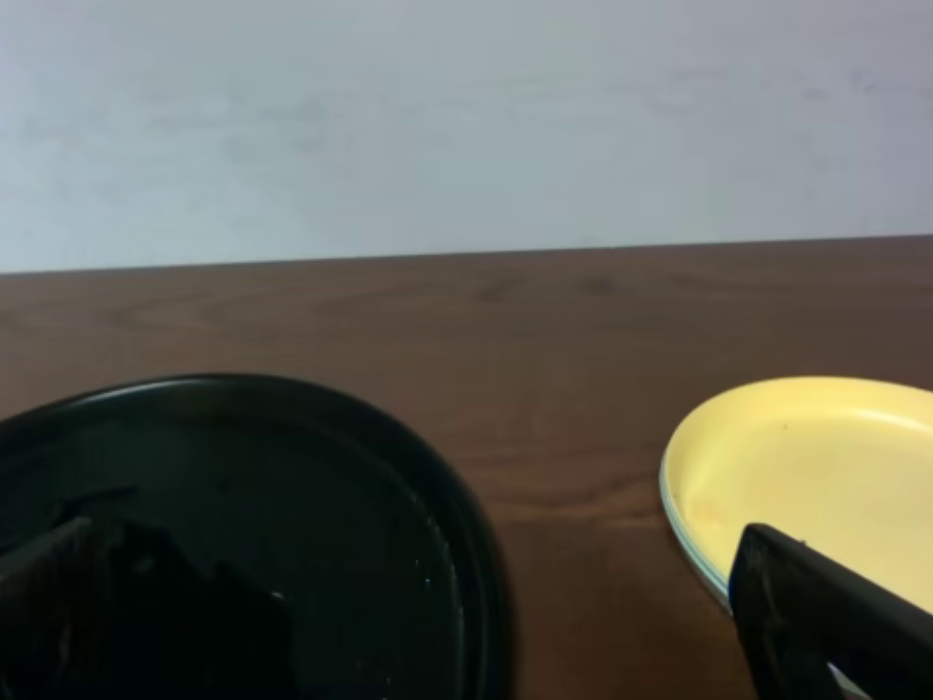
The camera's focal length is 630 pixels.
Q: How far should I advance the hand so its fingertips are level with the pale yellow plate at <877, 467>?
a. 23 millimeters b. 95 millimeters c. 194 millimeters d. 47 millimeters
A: c.
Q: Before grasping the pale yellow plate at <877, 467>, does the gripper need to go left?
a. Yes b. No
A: b.
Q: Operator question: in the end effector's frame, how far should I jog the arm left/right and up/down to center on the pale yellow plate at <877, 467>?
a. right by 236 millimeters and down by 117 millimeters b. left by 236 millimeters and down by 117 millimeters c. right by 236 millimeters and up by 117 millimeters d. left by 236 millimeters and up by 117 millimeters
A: a.
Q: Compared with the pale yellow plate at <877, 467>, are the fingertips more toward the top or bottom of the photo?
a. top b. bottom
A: b.
